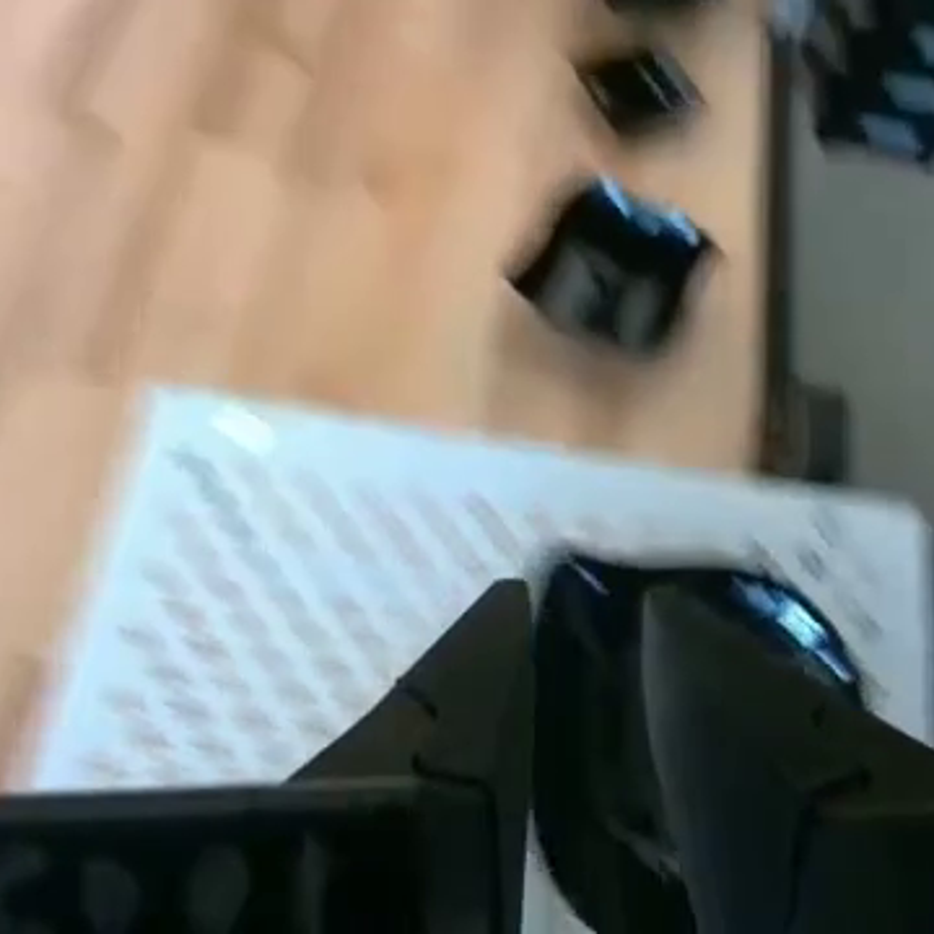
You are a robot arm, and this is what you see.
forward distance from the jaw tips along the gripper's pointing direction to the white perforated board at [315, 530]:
11.3 centimeters
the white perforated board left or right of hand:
left
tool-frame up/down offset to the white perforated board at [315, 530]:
3.7 centimeters down
